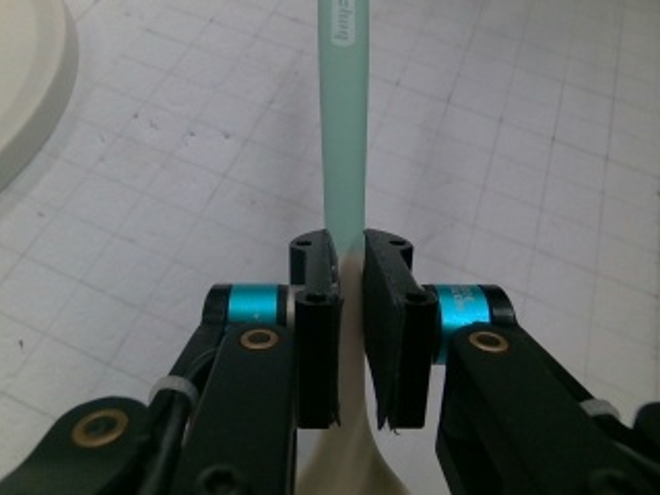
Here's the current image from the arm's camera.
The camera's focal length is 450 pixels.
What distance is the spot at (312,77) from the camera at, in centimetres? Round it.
20
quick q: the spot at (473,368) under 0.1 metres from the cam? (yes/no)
Yes
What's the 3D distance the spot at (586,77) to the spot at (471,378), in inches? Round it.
8
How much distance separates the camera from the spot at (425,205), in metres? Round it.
0.18
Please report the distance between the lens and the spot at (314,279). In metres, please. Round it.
0.08
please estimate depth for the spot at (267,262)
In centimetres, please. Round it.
16
